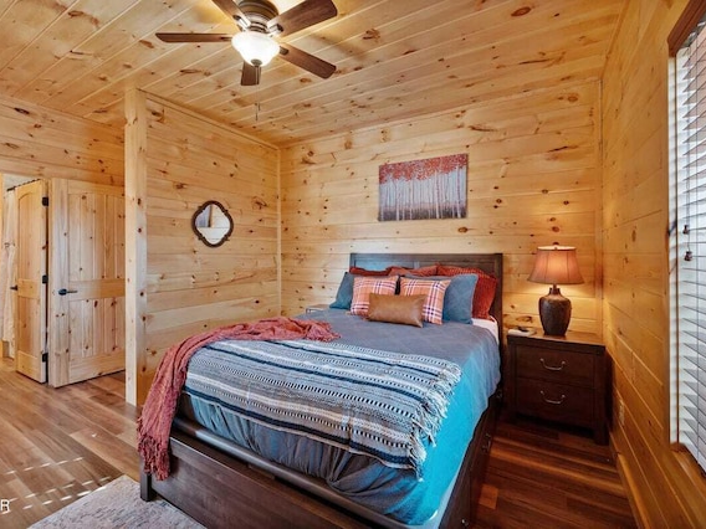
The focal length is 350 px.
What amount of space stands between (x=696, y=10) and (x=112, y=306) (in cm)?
468

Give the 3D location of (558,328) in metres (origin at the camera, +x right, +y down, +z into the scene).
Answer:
(1.47, 0.46, 2.52)

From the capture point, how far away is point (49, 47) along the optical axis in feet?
7.51

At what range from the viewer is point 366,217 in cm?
371

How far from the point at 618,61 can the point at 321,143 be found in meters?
2.70

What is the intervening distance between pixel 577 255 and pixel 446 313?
1175 millimetres

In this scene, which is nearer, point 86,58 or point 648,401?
point 648,401

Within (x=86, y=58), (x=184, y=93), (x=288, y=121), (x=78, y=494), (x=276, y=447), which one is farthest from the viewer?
(x=288, y=121)

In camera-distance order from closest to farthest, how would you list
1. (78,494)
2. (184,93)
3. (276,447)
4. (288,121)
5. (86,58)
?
(276,447) → (78,494) → (86,58) → (184,93) → (288,121)

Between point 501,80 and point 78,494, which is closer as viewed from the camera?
point 78,494

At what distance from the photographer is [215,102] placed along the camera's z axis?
3105 mm

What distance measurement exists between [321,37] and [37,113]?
2.87m

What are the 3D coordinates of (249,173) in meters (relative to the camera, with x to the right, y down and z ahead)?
(-1.15, -1.01, 3.89)

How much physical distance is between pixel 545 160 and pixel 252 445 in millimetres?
2916

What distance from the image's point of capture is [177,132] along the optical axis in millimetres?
3126

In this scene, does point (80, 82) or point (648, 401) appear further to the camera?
point (80, 82)

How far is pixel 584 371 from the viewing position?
2339mm

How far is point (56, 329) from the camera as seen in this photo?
10.9 feet

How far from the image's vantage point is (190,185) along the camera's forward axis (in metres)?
3.24

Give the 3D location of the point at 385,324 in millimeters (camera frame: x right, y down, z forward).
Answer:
(226, 413, 2408)

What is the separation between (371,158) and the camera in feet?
12.0

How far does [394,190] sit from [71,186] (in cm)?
317

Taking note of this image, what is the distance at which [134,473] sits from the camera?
2.02 meters
